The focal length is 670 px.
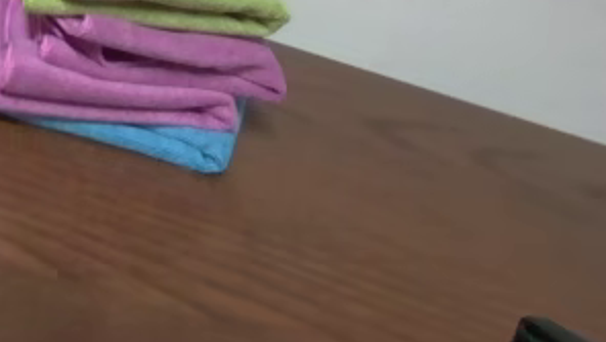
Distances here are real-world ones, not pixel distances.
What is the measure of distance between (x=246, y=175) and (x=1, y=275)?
0.581 feet

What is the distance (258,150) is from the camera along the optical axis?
18.01 inches

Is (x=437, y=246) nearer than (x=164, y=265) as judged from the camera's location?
No

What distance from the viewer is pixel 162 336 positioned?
0.991ft

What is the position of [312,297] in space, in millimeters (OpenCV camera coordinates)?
(3, 66, 363)

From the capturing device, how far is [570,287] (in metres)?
0.471

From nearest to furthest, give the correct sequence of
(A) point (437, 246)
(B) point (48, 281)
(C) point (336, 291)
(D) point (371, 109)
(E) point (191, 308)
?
(B) point (48, 281) < (E) point (191, 308) < (C) point (336, 291) < (A) point (437, 246) < (D) point (371, 109)

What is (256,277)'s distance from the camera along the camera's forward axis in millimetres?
358

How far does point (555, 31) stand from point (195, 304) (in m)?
0.489

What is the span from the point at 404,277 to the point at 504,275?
0.079 meters

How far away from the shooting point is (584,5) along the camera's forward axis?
655mm

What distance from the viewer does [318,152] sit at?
1.601 ft

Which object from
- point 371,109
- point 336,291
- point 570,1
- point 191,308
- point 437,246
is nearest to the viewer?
point 191,308

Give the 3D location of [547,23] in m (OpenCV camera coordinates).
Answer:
(0.228, -0.141, 0.662)

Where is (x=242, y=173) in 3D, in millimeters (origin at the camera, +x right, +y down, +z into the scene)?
(-40, 1, 430)

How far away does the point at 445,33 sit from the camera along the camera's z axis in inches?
25.90

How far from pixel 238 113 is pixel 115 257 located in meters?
0.134

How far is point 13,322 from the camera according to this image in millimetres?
274

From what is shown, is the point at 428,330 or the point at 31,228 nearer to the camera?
the point at 31,228

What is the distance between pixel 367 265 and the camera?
404 millimetres

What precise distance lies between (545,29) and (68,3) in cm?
48.2

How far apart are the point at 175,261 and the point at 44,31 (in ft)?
0.482

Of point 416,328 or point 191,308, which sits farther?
point 416,328
